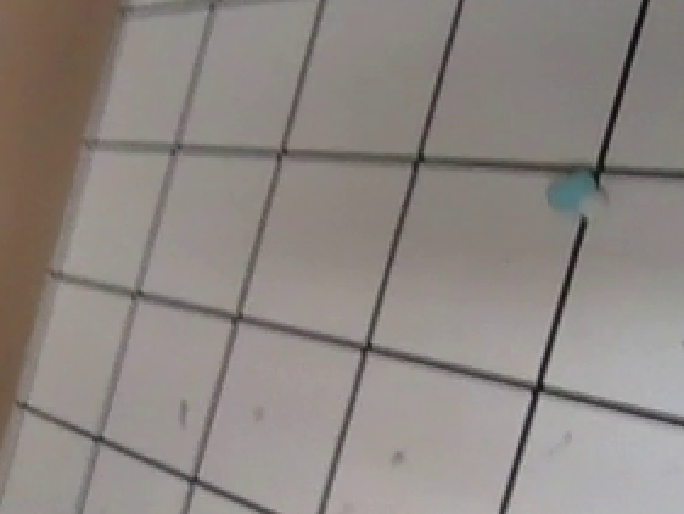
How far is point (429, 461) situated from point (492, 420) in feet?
0.126

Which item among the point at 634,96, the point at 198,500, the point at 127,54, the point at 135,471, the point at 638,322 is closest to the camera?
the point at 638,322

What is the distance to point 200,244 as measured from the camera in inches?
23.91

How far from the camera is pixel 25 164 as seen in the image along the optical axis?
29.88 inches

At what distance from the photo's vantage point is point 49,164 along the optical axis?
0.747m

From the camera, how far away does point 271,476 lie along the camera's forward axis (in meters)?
0.521

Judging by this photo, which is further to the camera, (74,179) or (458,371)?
(74,179)

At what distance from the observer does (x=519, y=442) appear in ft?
1.433

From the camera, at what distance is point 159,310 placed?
2.025ft

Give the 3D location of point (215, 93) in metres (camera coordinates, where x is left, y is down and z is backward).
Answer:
(0.083, -0.104, -0.636)

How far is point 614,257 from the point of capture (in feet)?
1.424

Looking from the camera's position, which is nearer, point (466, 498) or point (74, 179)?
point (466, 498)

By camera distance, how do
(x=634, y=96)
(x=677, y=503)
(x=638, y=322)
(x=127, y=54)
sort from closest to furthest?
(x=677, y=503) < (x=638, y=322) < (x=634, y=96) < (x=127, y=54)

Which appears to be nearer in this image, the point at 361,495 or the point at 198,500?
the point at 361,495

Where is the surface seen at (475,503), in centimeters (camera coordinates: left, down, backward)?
(-6.1, 11.3, -44.0)

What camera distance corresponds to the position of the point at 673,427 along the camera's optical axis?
15.64 inches

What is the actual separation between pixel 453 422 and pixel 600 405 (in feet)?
0.232

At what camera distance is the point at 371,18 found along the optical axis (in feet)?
1.852

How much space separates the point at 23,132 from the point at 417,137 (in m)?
0.376

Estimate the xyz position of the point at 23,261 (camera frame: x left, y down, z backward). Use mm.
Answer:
(249, 3, -735)

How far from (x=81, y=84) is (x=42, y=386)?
234mm

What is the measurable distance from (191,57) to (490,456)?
0.357 meters

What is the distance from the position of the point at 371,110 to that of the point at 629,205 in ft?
0.540
